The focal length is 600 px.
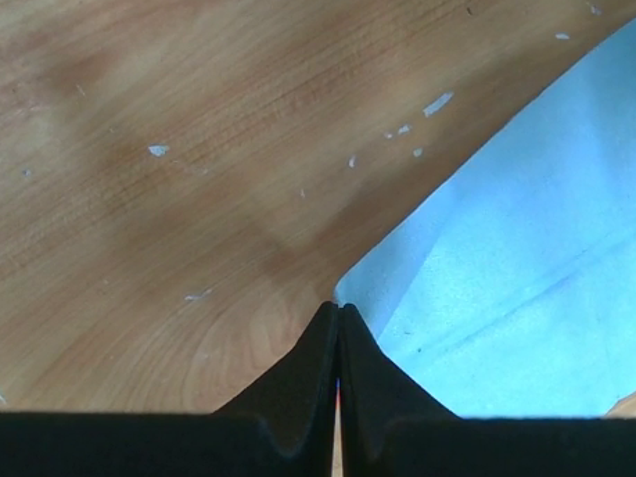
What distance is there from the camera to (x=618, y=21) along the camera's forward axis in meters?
0.157

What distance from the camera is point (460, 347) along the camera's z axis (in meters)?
0.189

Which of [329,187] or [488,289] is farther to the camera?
[488,289]

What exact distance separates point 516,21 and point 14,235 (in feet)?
0.432

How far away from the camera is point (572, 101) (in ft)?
0.536

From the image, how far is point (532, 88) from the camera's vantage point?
15.8 cm

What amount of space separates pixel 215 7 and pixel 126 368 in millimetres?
94

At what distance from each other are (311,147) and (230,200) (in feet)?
0.078

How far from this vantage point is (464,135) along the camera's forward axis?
0.520 ft

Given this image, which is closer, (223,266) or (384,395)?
(384,395)

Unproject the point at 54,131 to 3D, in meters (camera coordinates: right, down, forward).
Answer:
(-0.057, -0.023, 0.131)

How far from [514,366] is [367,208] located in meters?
0.084

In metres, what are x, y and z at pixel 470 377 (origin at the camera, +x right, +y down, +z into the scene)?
(0.050, 0.046, 0.195)

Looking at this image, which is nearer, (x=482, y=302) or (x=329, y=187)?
(x=329, y=187)

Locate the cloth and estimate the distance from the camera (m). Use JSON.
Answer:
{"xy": [557, 273], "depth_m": 0.188}

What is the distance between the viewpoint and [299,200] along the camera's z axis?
154 mm

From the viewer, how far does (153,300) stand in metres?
0.154

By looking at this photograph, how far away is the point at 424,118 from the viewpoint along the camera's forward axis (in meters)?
0.154
